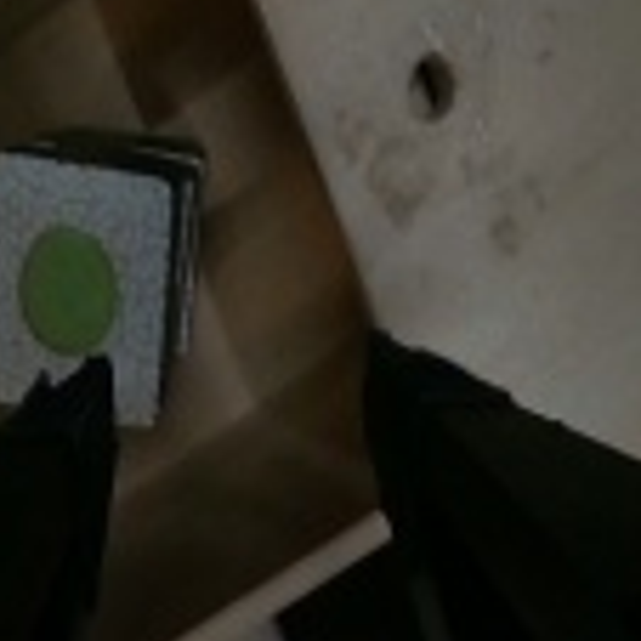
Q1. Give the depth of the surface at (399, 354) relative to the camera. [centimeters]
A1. 13.5 cm

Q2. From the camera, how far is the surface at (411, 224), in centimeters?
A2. 17.8 cm

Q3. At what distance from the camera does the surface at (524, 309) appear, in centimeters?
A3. 18.4 cm

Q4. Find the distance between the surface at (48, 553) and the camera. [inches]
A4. 3.9 in

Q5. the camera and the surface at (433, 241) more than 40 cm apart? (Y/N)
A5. N

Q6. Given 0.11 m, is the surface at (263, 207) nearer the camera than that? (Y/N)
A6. N

